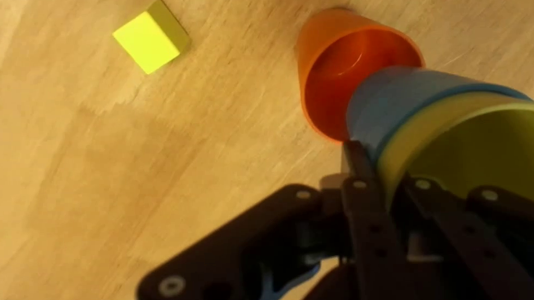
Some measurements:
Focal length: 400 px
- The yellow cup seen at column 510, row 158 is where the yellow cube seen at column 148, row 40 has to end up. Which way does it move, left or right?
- Right.
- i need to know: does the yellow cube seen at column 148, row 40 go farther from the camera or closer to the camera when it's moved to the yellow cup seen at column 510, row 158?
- Closer.
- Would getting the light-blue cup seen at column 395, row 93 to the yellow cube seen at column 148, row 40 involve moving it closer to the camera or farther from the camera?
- Farther.
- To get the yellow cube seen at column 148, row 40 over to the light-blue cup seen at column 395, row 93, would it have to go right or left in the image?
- Right.
